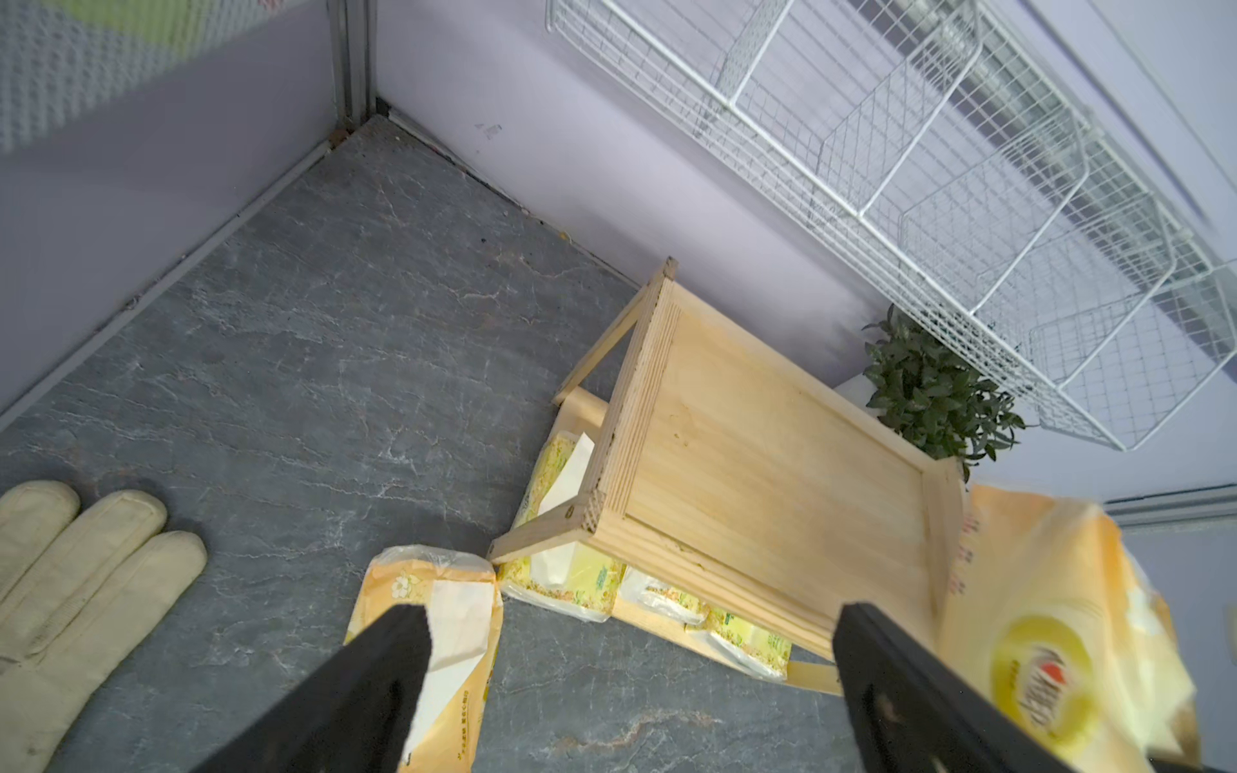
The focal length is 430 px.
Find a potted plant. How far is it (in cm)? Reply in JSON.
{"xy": [938, 395], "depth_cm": 45.8}
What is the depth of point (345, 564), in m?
0.341
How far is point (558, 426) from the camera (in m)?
0.447
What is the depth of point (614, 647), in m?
0.411
